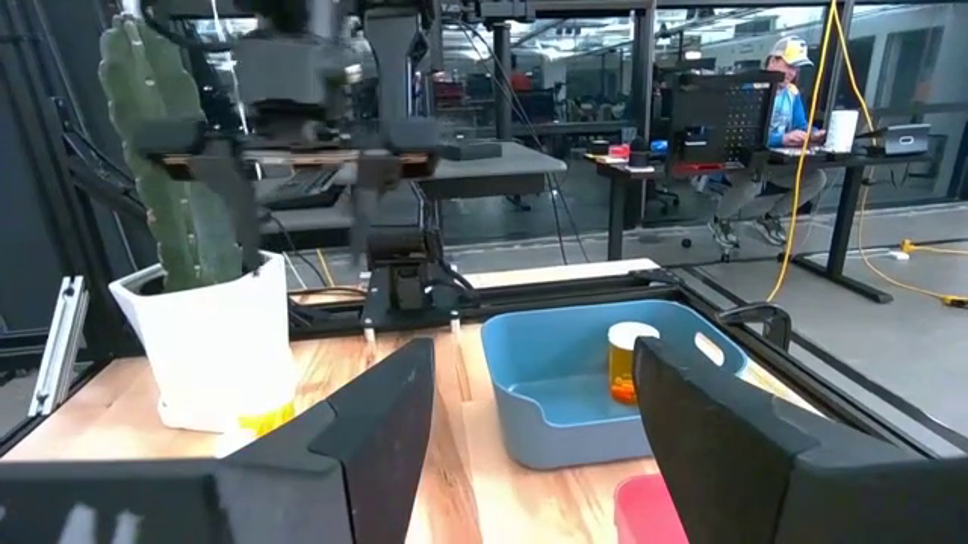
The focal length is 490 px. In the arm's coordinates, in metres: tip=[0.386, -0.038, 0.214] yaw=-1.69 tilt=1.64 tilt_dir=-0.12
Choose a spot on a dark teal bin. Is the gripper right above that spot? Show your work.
Dark teal bin: at (569, 428)
Going straight down, the gripper lands: below the image
Error right in the image: about 0.040 m
Error up in the image: about 0.213 m
Image right, in the arm's axes = (cos(yaw), sin(yaw)) = (cos(-1.69), sin(-1.69)) = (-0.119, -0.993)
Image up, in the arm's axes = (-sin(yaw), cos(yaw)) = (0.993, -0.119)
Move = error right * image right + error up * image up = 0.040 * (-0.119, -0.993) + 0.213 * (0.993, -0.119) = (0.207, -0.065) m
New position = tip + move = (0.386, -0.038) + (0.207, -0.065) = (0.593, -0.103) m
Length of the move = sqrt(0.207^2 + (-0.065)^2) = 0.217 m
Lined up (within 0.02 m)? 0.217 >= 0.02, so no
